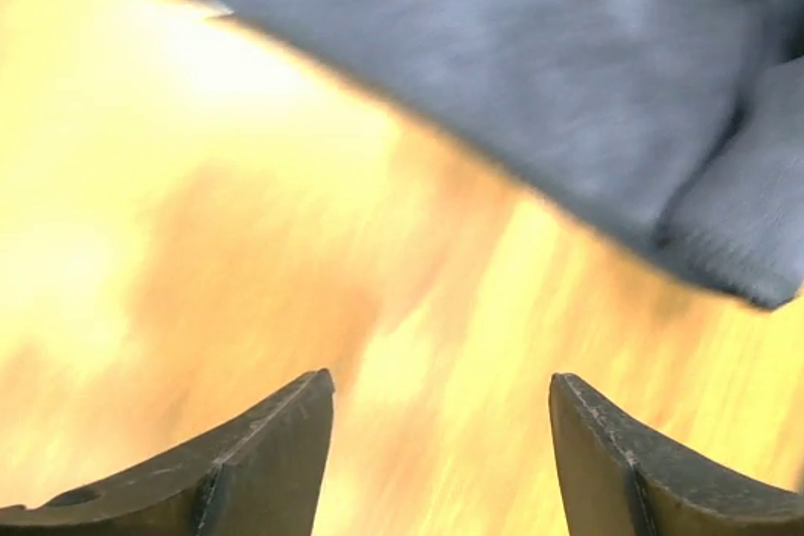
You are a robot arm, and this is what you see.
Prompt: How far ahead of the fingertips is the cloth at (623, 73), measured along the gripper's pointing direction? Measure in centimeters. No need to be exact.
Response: 15 centimeters.

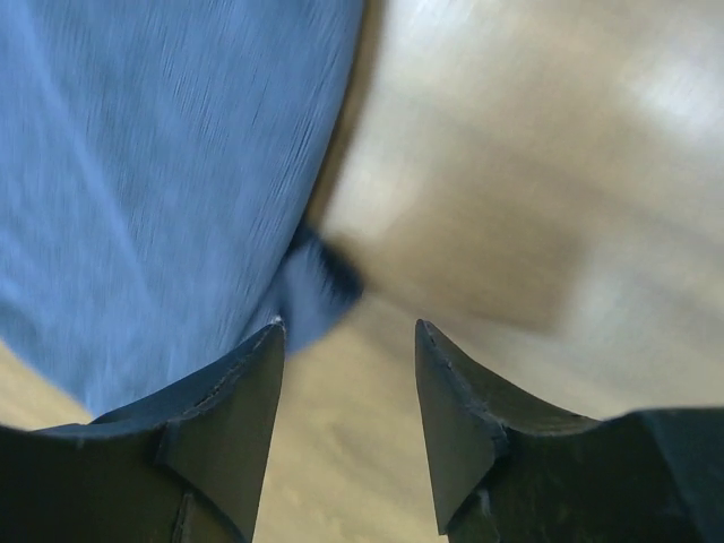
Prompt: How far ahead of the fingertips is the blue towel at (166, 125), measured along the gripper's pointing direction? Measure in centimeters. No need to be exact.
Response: 8 centimeters.

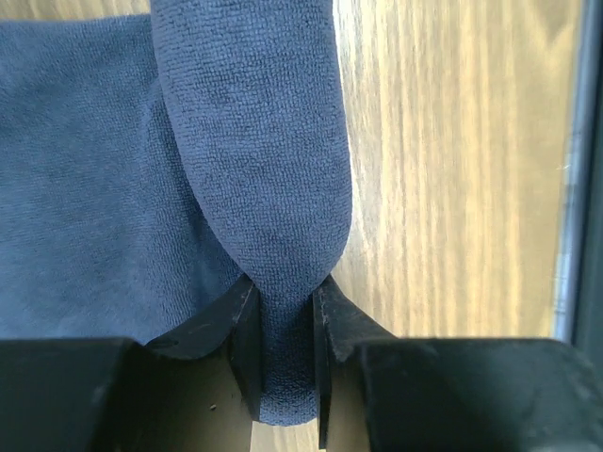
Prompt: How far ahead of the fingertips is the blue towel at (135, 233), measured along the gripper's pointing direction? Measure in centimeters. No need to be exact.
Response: 1 centimeter.

